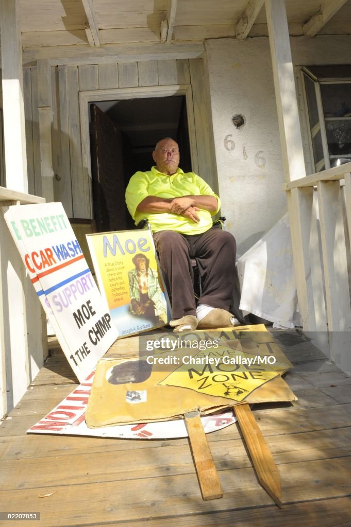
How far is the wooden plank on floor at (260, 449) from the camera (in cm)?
113.5
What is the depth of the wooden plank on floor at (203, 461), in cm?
112.5
